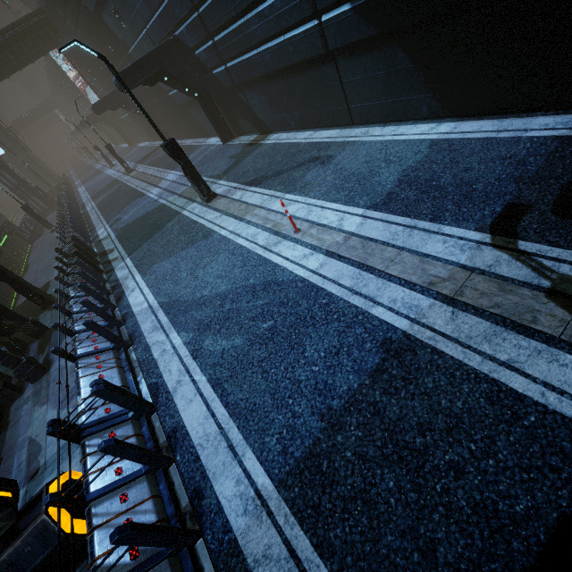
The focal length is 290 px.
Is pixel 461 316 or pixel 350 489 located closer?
pixel 350 489

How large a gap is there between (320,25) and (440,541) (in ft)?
36.6

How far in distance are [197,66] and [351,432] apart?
1696 cm

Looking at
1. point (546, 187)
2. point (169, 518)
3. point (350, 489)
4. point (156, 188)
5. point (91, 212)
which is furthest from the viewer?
point (91, 212)

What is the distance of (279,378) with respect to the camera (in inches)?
187

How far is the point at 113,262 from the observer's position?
473 inches

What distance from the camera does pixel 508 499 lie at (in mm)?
2752

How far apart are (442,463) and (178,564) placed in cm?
336

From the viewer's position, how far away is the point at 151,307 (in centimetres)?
815

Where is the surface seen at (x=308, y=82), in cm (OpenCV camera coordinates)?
(80, -709, 998)

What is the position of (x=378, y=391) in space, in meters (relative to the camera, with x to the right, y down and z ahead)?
(1.27, 1.44, 3.92)

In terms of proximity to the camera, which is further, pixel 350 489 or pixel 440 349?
pixel 440 349

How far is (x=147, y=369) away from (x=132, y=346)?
121 cm

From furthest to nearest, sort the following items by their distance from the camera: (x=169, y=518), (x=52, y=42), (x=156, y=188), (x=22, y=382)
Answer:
(x=52, y=42)
(x=156, y=188)
(x=22, y=382)
(x=169, y=518)

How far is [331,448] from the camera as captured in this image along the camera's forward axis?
147 inches

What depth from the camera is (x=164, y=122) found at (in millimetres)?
24156

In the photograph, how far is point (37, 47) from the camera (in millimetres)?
25578

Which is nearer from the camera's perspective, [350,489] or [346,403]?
[350,489]

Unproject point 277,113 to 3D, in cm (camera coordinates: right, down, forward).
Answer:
(-37, -751, 1241)

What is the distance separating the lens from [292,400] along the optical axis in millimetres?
4395

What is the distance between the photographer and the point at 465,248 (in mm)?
4770

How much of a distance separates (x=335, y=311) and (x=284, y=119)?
10.6 m

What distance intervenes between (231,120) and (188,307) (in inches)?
502
